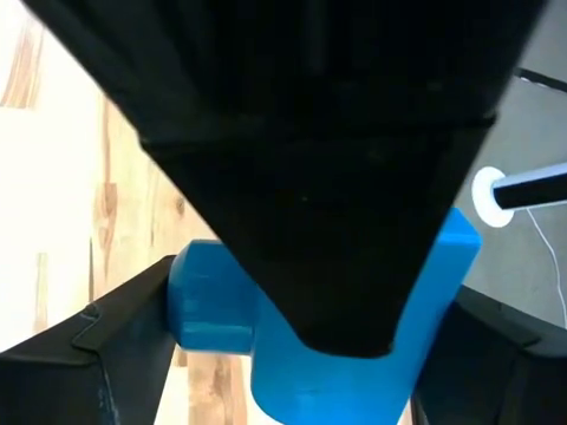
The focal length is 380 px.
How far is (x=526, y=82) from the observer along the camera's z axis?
7.414 ft

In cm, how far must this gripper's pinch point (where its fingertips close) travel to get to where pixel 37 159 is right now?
31.5

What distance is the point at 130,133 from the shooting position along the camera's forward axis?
1.204 ft

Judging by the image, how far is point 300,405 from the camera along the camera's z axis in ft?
0.295

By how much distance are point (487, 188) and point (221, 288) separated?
6.960 ft

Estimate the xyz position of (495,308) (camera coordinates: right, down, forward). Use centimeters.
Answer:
(4.0, 1.8, 7.7)

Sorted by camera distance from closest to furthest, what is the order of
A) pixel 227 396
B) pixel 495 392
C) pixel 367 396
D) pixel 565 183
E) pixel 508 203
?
pixel 495 392 → pixel 367 396 → pixel 227 396 → pixel 565 183 → pixel 508 203

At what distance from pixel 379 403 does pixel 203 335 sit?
1.74 inches

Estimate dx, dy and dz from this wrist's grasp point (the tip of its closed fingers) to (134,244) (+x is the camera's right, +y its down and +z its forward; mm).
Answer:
(-143, 13, 244)

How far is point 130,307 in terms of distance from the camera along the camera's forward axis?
0.234 ft

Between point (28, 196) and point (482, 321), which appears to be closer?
point (482, 321)

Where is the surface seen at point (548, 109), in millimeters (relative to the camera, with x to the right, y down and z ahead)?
(1533, -600, 2332)

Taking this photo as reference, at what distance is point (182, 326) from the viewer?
0.269 feet

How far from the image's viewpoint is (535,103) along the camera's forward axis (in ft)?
7.485

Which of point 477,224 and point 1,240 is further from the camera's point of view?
point 477,224

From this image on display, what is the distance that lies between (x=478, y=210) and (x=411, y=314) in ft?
6.670

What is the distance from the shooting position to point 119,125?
363 mm

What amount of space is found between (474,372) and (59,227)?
34.4 cm

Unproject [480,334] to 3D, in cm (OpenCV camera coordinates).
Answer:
(3.5, 2.2, 7.1)

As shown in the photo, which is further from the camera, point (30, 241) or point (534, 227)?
point (534, 227)

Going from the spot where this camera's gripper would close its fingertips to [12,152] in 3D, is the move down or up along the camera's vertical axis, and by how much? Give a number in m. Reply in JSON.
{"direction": "up", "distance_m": 0.070}

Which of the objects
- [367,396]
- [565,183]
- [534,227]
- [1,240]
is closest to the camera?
[367,396]

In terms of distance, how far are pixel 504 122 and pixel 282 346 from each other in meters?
2.386

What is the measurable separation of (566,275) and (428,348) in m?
2.559

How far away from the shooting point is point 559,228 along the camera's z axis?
7.195 feet

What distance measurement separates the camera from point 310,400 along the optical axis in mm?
89

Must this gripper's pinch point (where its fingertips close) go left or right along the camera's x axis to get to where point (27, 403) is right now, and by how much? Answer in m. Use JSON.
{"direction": "left", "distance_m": 0.030}
